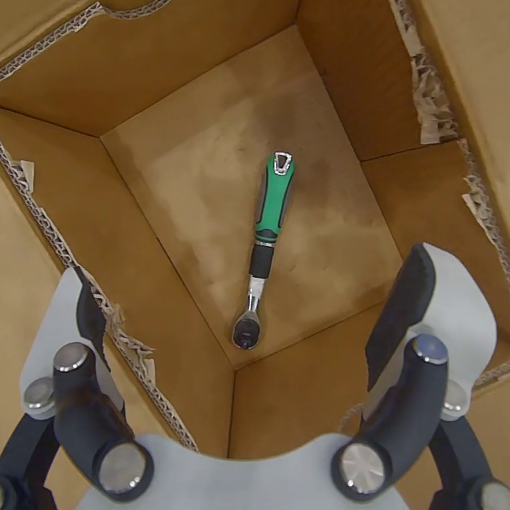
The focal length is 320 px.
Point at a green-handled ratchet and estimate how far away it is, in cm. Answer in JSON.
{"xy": [277, 176], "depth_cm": 29.9}
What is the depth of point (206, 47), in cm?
26.5
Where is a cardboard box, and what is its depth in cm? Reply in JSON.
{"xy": [136, 42], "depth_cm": 21.4}
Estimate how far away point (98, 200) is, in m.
0.256
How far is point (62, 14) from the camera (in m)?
0.167
